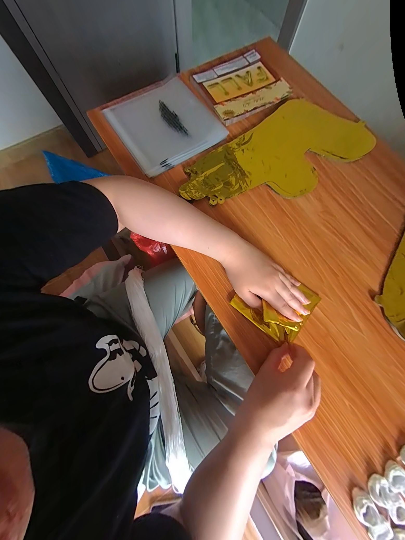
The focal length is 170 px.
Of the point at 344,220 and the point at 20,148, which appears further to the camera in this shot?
the point at 20,148

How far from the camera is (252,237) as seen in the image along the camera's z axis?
0.344 m

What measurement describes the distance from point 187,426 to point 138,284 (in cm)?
38.3

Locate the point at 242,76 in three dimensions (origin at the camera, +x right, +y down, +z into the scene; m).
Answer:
(0.096, -0.469, 0.416)

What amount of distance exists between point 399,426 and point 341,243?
30.7 centimetres

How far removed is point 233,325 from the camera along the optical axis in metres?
0.299

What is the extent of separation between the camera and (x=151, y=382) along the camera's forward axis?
0.409m

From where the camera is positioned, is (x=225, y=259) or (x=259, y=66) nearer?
(x=225, y=259)

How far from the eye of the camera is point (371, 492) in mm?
244

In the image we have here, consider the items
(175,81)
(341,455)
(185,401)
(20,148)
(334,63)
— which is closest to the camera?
(341,455)

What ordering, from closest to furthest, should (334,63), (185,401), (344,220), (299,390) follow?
(299,390), (344,220), (185,401), (334,63)

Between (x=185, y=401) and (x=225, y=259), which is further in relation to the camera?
(x=185, y=401)

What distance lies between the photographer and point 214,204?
0.350m

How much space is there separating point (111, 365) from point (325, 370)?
356 millimetres

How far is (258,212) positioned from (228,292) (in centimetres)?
17.7

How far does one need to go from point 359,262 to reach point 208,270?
11.51 inches

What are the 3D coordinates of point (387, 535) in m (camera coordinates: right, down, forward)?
(0.246, 0.352, 0.228)

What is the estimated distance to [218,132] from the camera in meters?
0.368

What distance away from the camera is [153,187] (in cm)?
29.1

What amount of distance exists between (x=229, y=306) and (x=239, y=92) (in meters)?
0.501

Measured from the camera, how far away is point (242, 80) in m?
0.416

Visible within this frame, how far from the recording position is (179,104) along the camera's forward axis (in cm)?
39.1

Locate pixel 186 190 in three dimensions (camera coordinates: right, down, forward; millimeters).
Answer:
(-33, -161, 346)
